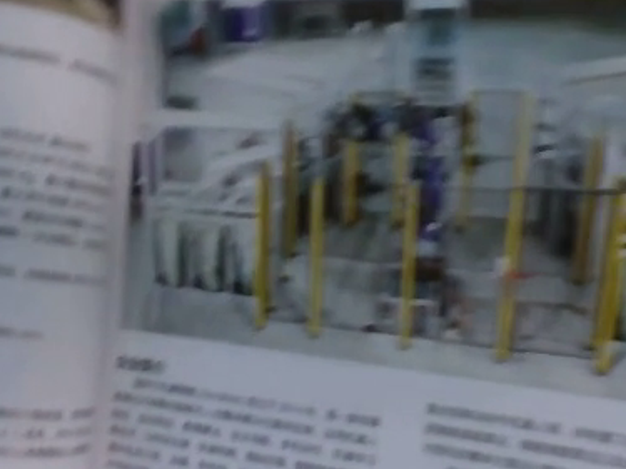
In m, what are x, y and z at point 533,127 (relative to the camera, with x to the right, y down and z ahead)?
(0.057, -0.027, 0.265)

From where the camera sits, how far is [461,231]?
26.7cm

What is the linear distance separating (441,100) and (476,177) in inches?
0.93

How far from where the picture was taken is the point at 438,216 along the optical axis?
270mm

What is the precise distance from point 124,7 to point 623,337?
17.2cm

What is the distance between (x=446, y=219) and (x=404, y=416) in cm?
5.4

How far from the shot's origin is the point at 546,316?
0.26 metres

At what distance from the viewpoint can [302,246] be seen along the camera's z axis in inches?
11.17

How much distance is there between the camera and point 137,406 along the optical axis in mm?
297

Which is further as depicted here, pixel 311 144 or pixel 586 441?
pixel 311 144

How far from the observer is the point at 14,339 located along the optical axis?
0.27m

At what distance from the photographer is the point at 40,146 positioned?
11.08 inches

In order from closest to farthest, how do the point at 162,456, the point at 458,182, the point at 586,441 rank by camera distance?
1. the point at 586,441
2. the point at 458,182
3. the point at 162,456

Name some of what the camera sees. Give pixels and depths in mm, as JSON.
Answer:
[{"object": "printed page", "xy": [416, 226], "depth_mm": 272}]

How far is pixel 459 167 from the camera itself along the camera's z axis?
27.0 cm

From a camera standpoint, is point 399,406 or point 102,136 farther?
point 102,136

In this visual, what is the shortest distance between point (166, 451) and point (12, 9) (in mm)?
133

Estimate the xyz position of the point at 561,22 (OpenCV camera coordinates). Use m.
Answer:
(0.063, -0.054, 0.267)
